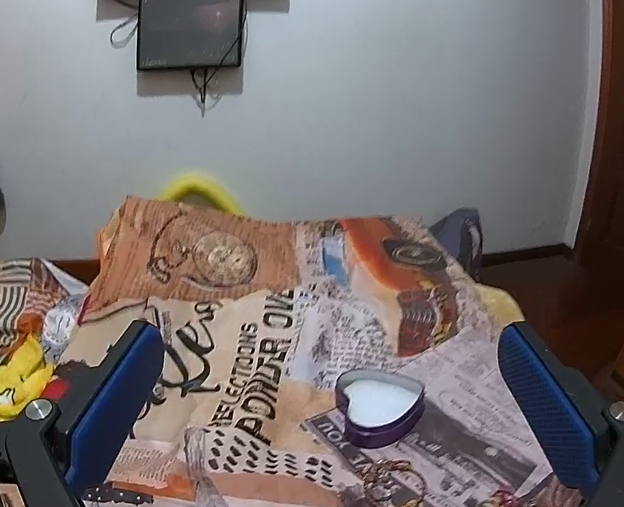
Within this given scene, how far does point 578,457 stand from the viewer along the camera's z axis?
0.209ft

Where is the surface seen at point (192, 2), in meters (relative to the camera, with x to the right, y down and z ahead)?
(-0.434, -0.866, 1.165)

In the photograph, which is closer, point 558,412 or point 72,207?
point 558,412

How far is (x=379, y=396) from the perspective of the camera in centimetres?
42.5

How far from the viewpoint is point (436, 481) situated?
32.0 cm

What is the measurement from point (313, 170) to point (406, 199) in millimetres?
450

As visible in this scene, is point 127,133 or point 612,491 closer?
point 612,491

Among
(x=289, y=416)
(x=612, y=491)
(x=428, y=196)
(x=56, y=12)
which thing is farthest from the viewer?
(x=428, y=196)

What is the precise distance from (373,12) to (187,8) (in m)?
0.725

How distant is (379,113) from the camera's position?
1.547 metres

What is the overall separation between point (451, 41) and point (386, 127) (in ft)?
1.609

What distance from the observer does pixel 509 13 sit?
145.4 centimetres

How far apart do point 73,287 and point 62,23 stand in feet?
3.422

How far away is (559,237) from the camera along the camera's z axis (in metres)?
2.077

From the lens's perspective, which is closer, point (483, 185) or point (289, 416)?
point (289, 416)

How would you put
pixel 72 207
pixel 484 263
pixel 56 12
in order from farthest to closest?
pixel 484 263 → pixel 72 207 → pixel 56 12

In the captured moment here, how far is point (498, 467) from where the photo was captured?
1.050 feet

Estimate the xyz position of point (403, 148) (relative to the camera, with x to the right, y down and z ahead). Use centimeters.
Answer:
(38.7, -44.5, 163.2)

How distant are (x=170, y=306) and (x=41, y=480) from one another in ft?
1.978

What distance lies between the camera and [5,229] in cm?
139.0

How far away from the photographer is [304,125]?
4.953ft

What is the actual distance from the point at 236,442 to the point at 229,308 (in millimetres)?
244

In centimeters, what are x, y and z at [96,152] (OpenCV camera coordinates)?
(-85.1, -37.3, 137.4)
